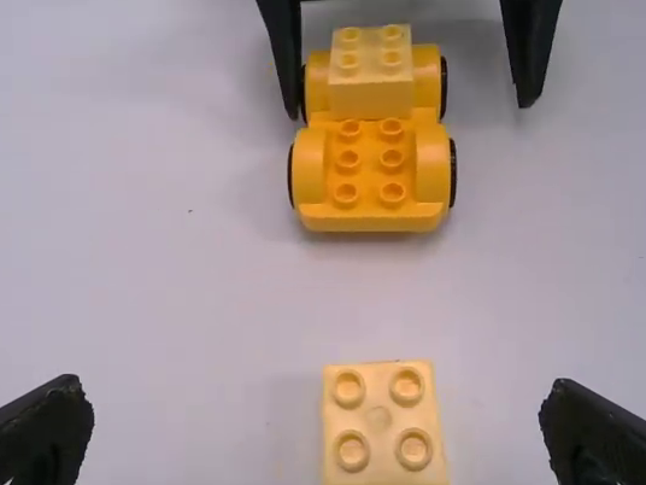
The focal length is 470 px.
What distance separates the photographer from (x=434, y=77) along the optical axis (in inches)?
7.29

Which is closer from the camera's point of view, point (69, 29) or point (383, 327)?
point (383, 327)

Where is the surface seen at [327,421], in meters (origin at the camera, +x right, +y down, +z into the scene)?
(0.001, 0.048, 0.128)

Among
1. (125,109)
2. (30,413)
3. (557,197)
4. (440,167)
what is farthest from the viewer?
(125,109)

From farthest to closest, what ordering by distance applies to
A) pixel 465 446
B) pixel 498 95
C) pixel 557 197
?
pixel 498 95 > pixel 557 197 > pixel 465 446

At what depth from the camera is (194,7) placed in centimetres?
28.5

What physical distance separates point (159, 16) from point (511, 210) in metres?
0.238

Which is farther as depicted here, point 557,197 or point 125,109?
point 125,109

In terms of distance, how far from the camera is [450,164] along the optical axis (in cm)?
16.4

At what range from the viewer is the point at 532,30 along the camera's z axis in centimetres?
18.0

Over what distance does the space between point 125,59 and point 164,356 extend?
0.605ft

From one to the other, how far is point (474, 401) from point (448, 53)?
0.171m

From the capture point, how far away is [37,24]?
0.969 ft

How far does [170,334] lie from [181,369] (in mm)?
14

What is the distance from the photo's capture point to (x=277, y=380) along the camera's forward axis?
6.16 inches

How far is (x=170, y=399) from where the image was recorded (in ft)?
0.514

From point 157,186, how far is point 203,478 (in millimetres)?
123

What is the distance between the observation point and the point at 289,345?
162mm

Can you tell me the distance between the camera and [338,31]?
0.635 ft

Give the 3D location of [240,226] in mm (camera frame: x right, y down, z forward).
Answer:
(-34, -7, 192)

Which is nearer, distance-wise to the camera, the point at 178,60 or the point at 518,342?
the point at 518,342

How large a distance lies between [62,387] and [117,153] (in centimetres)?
16.3

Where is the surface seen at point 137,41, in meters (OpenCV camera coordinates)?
(-0.110, -0.119, 0.272)
